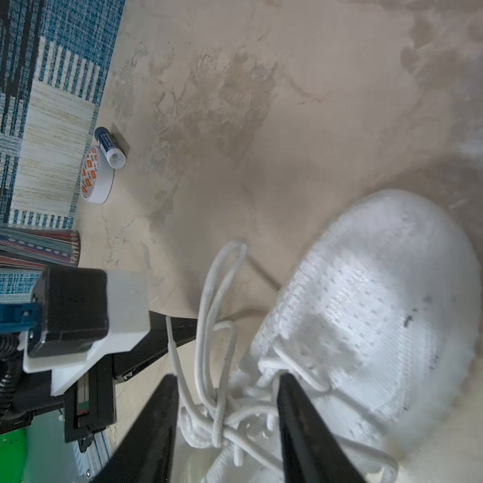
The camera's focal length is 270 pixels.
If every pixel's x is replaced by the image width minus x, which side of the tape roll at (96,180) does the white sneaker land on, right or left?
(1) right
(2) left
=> 2
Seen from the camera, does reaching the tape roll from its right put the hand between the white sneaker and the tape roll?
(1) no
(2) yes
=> 2
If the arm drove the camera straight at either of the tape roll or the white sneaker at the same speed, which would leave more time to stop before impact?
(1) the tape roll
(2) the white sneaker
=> 1
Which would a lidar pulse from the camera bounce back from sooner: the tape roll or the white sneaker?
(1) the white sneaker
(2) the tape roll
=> 1
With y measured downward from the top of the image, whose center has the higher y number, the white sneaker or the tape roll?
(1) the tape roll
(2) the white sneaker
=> 2
